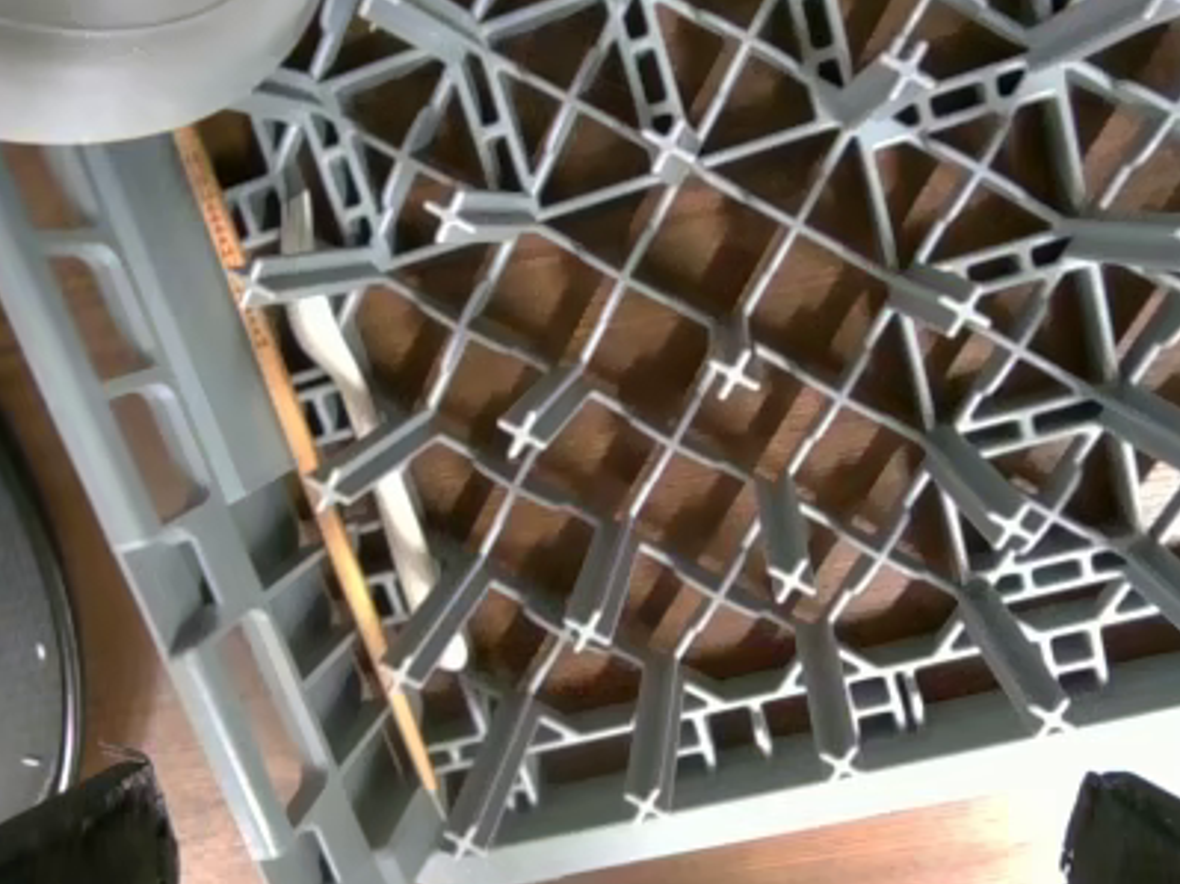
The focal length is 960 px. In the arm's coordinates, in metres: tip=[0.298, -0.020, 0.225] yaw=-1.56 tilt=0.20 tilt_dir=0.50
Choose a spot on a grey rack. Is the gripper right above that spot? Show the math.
Grey rack: pixel (1048, 575)
Where the gripper would land: (691, 414)
Error right in the image ≈ 0.116 m
Error up in the image ≈ -0.051 m
Image right, in the arm's axes = (cos(yaw), sin(yaw)) = (cos(-1.56), sin(-1.56)) = (0.011, -1.000)
Image up, in the arm's axes = (-sin(yaw), cos(yaw)) = (1.000, 0.011)
Move = error right * image right + error up * image up = 0.116 * (0.011, -1.000) + (-0.051) * (1.000, 0.011) = (-0.050, -0.117) m
Goal = tip + move = (0.298, -0.020) + (-0.050, -0.117) = (0.248, -0.137) m
Length of the move = sqrt((-0.050)^2 + (-0.117)^2) = 0.127 m
Lined up (within 0.02 m)? 0.127 >= 0.02, so no
